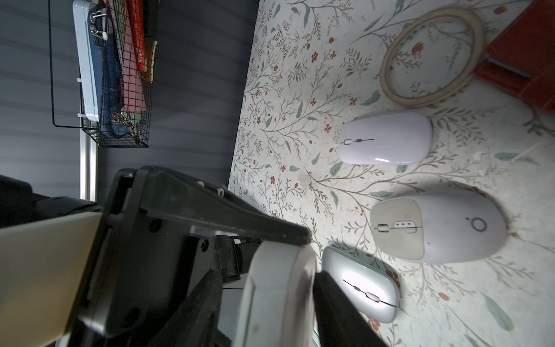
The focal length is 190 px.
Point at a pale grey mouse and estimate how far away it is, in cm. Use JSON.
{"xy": [444, 229], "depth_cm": 17.2}
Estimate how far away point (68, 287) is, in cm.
8.2
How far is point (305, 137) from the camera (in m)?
0.37
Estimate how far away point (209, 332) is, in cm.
8.3
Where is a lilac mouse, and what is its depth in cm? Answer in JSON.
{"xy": [387, 139], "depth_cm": 22.6}
